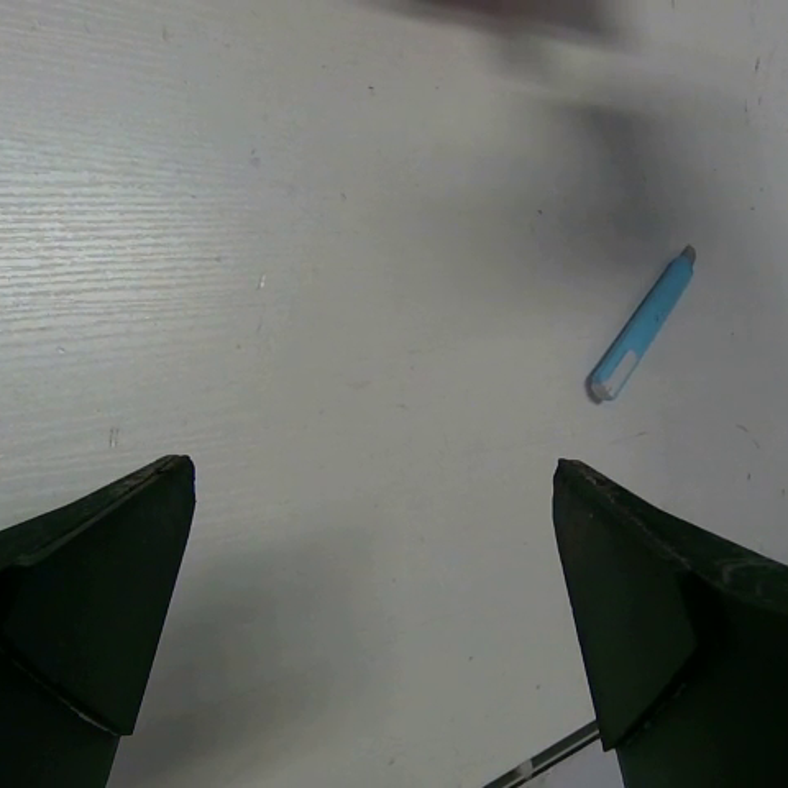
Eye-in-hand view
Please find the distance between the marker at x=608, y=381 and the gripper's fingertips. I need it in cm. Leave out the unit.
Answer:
24.8
